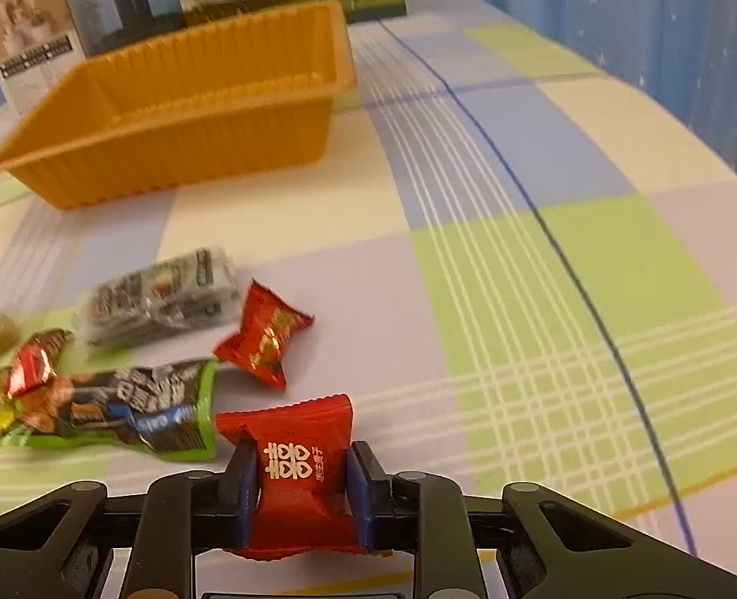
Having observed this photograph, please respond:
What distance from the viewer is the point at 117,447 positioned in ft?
0.636

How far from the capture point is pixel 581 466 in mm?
170

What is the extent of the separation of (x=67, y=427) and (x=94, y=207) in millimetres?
216

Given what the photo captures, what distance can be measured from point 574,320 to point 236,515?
7.06 inches

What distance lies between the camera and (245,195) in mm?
322

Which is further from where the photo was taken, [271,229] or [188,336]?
[271,229]

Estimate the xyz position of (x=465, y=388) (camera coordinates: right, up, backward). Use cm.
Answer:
(3.9, -3.5, -20.1)

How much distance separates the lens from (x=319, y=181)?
32.3 cm

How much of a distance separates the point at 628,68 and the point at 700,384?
0.770 metres

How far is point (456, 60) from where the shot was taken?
17.72 inches

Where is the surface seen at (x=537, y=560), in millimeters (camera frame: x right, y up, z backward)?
(26, -38, -66)

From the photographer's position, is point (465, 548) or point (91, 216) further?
point (91, 216)

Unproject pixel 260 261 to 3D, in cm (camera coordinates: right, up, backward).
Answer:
(-5.8, 2.0, -27.2)

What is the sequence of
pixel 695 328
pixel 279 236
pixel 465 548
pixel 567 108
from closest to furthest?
pixel 465 548 < pixel 695 328 < pixel 279 236 < pixel 567 108

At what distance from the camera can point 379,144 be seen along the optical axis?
349mm

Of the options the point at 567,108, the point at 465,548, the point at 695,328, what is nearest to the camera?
the point at 465,548

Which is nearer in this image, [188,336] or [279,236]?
[188,336]

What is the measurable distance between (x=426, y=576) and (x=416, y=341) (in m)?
0.160

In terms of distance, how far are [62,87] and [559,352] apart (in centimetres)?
45.3

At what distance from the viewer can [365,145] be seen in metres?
0.349

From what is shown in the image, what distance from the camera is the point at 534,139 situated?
0.333m

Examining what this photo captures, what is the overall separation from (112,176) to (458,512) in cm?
33.0

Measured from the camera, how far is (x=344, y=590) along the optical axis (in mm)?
148
